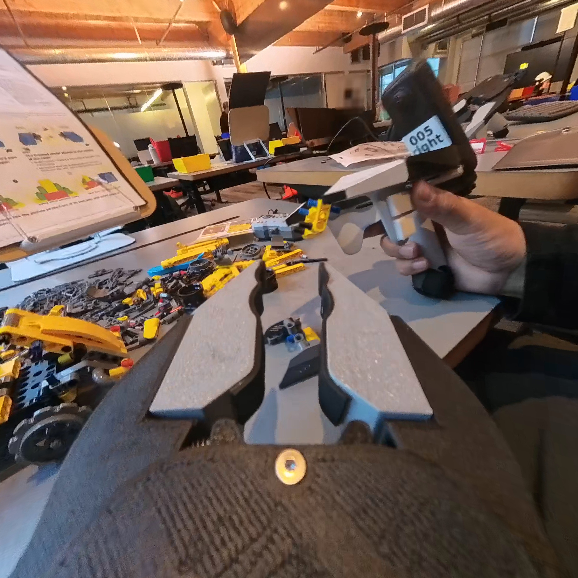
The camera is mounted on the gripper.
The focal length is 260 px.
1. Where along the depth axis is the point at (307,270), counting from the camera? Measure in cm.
34.8
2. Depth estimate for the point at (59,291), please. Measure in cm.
40.2
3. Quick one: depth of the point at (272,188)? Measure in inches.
192.0
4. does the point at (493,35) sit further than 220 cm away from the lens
yes
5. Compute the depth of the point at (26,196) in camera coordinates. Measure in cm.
45.8
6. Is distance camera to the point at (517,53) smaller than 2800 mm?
no
